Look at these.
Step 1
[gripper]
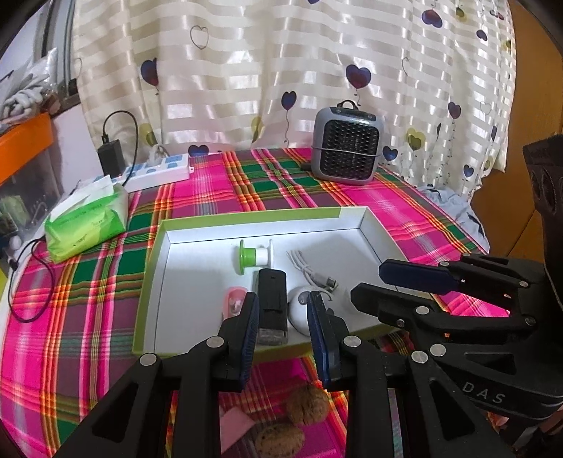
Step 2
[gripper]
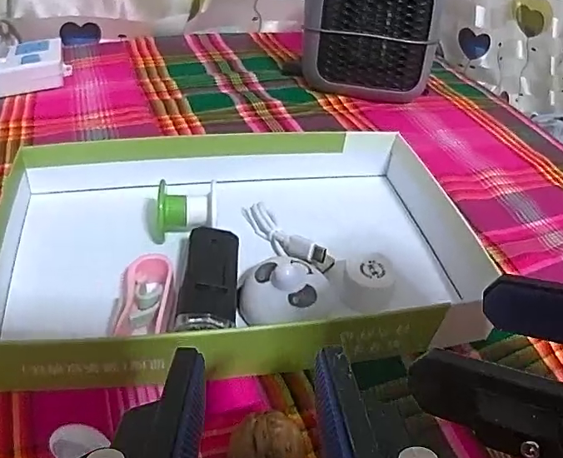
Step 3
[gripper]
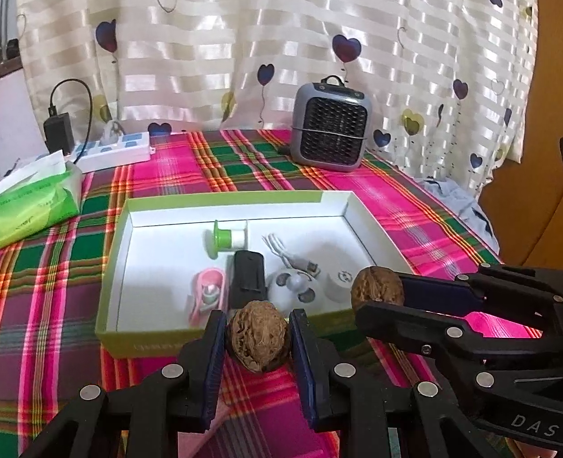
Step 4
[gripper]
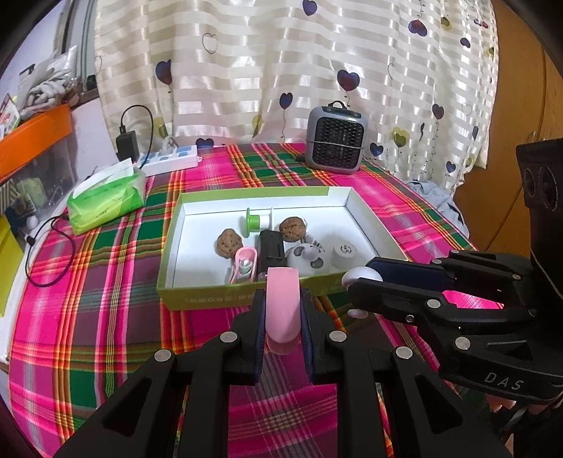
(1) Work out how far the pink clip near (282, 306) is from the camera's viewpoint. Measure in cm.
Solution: 10.5 centimeters
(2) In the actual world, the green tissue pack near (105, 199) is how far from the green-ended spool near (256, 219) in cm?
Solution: 23.5 centimeters
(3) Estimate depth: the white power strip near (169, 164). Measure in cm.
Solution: 36.6 centimeters
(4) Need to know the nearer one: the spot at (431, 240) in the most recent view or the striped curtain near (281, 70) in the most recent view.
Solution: the spot at (431, 240) in the most recent view
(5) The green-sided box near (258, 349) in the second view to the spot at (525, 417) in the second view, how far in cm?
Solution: 12.1 centimeters
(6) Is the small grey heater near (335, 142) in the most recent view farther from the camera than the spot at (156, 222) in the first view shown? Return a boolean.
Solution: true
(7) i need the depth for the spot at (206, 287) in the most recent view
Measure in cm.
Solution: 15.5 centimeters
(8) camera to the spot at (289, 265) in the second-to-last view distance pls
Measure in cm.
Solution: 24.0 centimeters
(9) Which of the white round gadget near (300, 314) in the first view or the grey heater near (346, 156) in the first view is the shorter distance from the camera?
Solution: the white round gadget
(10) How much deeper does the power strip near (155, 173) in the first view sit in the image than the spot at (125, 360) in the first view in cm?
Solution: 21.0 centimeters
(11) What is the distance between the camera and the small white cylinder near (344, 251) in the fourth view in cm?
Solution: 22.2 centimeters
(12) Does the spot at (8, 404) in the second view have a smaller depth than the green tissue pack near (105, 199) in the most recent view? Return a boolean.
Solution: true
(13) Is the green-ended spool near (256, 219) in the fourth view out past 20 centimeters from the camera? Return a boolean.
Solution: true
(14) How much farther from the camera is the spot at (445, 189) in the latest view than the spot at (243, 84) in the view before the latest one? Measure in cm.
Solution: 26.2 centimeters
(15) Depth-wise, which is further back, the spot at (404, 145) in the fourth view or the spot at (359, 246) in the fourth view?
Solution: the spot at (404, 145) in the fourth view
